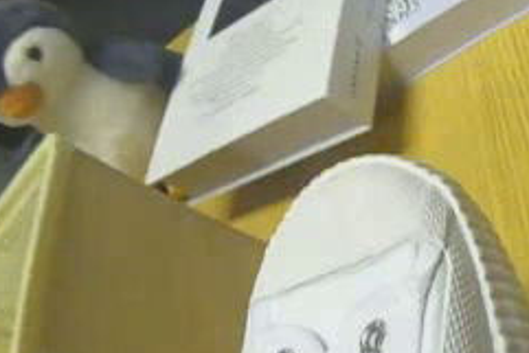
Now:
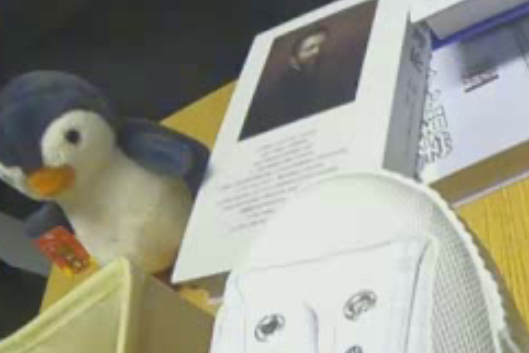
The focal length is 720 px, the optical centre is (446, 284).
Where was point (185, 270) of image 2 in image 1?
[158, 169]
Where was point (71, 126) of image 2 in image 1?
[31, 43]
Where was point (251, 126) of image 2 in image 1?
[220, 23]
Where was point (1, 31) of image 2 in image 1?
out of view
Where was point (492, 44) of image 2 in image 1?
out of view
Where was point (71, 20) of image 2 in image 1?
out of view
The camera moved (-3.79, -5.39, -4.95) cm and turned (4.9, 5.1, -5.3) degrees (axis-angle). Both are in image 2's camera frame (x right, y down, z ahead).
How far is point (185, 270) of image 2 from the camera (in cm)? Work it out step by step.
In image 1: (158, 169)
Lens distortion: too large to triangulate
Estimated depth ≈ 46.3 cm
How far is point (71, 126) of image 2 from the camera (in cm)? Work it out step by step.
In image 1: (31, 43)
Lens distortion: too large to triangulate
Estimated depth ≈ 44.5 cm
